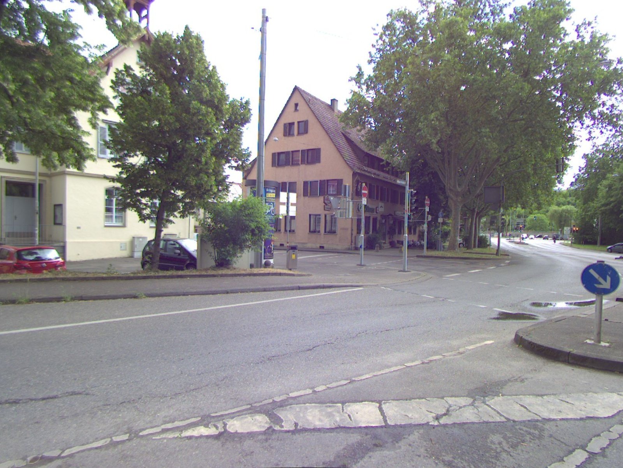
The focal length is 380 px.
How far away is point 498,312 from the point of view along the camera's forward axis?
7.61 m

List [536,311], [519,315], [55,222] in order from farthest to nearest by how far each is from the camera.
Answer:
1. [55,222]
2. [536,311]
3. [519,315]

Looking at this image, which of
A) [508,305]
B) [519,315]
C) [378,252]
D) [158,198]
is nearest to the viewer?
[519,315]

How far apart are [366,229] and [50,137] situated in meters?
26.7

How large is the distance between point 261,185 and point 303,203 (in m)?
16.9

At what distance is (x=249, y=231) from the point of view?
12.9 m

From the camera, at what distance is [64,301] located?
7.40m

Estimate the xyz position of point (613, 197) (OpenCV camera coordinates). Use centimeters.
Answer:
(4748, -557, 6070)

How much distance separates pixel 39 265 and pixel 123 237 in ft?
34.6

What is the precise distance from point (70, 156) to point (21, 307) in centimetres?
863

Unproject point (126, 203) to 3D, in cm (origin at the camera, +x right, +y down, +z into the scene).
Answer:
(-577, -92, 1192)

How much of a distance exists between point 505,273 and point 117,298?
14183mm

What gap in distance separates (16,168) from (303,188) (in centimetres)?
2092

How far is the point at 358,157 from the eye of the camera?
36213mm

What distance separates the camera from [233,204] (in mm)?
12117

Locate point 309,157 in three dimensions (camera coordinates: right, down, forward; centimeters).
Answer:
(-23, -681, 3573)

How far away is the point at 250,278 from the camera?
1043cm

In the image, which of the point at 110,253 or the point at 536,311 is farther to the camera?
the point at 110,253

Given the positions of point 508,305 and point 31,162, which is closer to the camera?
point 508,305

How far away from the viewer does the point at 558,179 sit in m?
41.0

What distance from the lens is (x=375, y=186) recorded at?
37.1 meters

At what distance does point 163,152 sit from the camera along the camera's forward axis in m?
13.9

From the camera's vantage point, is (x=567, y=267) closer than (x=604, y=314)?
No
